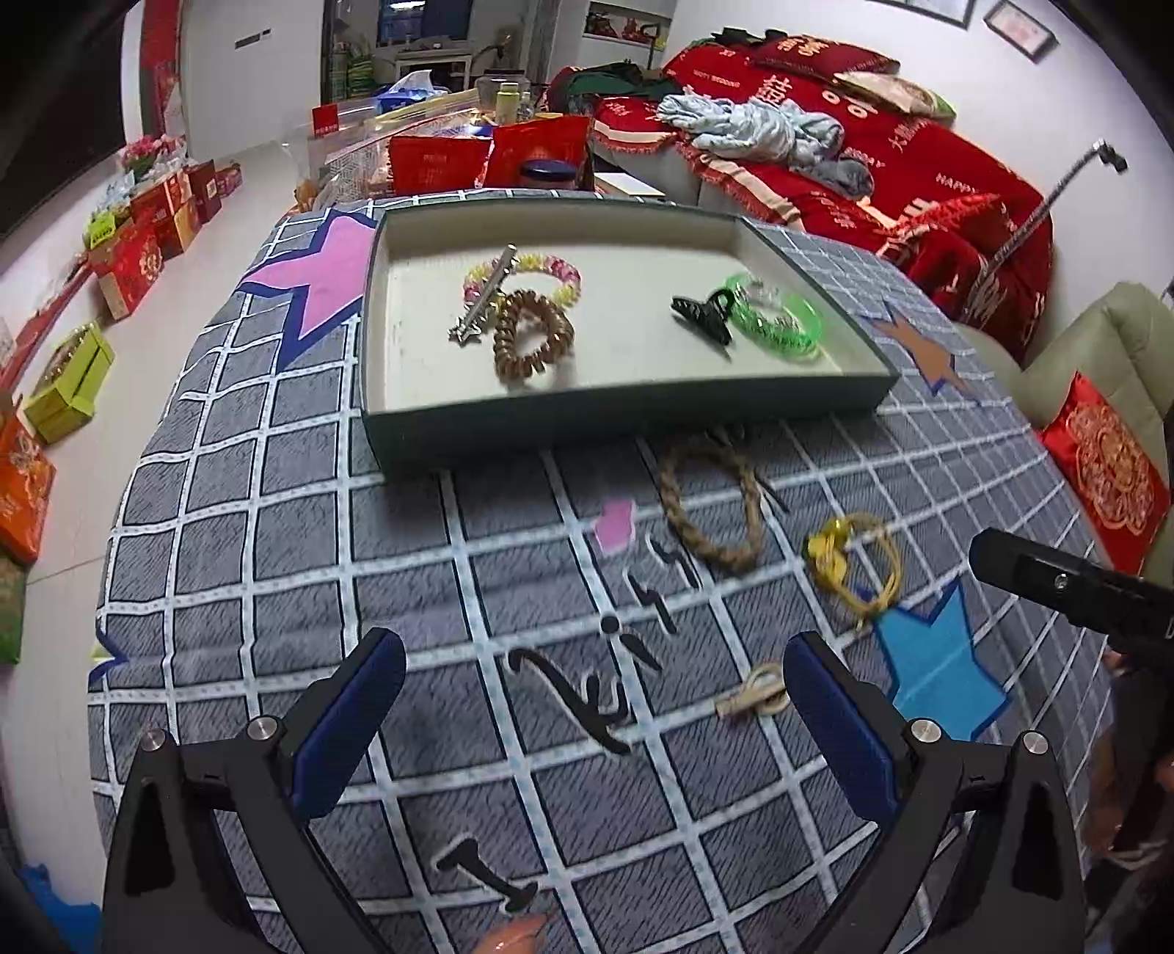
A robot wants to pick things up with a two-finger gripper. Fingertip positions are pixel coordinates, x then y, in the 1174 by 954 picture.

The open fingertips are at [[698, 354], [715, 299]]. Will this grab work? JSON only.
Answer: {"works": true}

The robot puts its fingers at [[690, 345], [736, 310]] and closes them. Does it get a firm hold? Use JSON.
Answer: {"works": true}

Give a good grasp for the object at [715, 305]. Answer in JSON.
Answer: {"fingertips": [[657, 299], [745, 341]]}

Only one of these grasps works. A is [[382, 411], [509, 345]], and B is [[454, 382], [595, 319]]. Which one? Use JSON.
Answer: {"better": "B", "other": "finger_hits_object"}

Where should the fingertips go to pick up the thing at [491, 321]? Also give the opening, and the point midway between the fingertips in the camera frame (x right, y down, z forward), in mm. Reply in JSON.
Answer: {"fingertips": [[459, 356], [569, 310]], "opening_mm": 71, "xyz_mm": [-38, -89, 219]}

